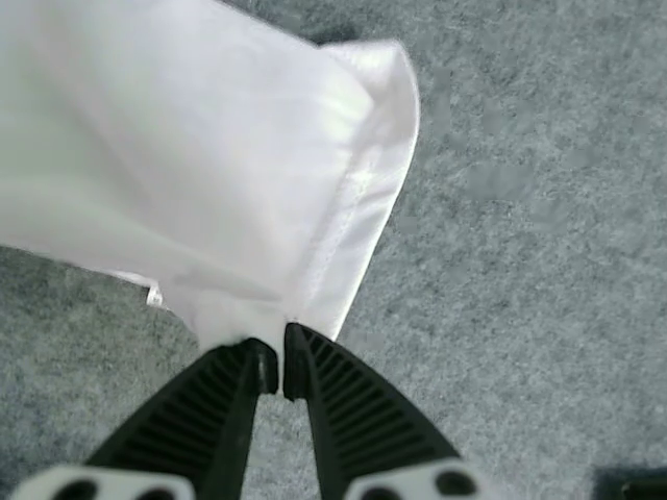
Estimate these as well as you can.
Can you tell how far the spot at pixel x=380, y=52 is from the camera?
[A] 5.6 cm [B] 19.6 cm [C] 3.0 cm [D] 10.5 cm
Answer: B
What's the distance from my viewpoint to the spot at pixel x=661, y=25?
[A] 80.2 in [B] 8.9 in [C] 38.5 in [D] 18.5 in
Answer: B
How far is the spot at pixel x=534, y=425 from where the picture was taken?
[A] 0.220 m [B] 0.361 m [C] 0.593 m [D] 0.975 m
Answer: A
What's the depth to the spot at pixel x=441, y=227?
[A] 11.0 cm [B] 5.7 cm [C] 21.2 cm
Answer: C
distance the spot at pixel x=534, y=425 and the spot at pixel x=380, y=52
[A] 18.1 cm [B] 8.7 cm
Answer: A
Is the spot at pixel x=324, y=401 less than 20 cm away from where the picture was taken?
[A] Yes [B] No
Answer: A
